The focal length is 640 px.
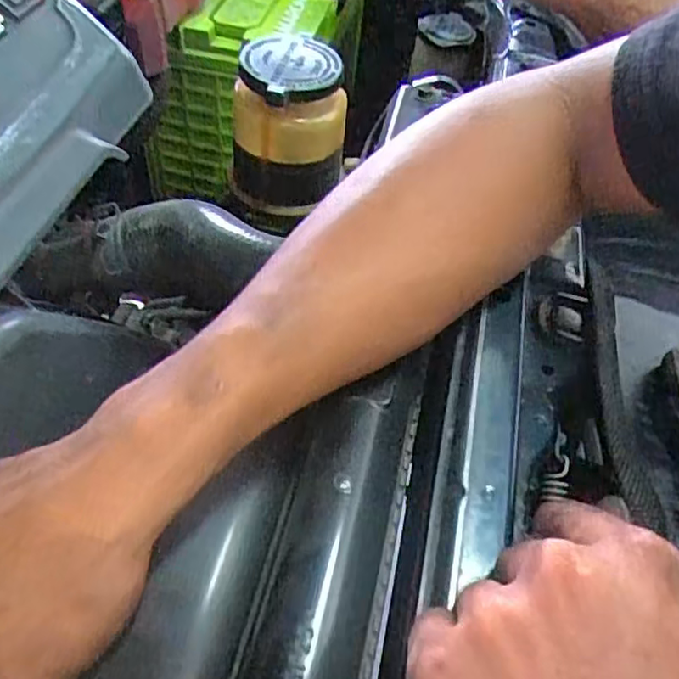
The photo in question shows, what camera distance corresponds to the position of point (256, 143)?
1.330ft

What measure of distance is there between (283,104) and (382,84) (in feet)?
1.490

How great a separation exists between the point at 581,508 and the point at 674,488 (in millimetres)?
67

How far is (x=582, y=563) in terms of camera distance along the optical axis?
16.0cm

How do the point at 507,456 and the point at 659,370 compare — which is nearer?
the point at 507,456

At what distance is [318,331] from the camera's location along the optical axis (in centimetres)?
25.4

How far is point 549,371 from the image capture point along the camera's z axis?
0.313 m

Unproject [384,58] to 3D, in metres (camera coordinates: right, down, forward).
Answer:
(0.051, -0.323, 0.734)

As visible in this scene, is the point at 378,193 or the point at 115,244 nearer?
the point at 378,193

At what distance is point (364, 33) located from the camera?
686 millimetres

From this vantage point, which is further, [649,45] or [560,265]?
[560,265]

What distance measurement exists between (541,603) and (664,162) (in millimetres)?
204

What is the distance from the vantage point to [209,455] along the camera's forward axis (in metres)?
0.238

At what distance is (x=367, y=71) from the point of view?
77.2 cm

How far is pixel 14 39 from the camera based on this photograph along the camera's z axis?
1.117 feet

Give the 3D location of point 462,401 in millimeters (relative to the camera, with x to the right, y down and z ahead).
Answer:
(53, 27, 275)

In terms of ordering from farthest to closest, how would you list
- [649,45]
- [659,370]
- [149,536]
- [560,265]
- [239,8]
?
[239,8]
[560,265]
[659,370]
[649,45]
[149,536]

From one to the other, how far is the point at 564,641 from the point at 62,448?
18.6 centimetres

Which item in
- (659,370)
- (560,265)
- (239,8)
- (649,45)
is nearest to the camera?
(649,45)

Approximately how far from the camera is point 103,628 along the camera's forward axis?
224mm

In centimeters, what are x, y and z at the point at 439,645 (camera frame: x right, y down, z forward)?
(2.6, 7.9, 16.4)

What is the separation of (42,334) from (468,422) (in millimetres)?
218

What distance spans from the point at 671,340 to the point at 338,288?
186mm
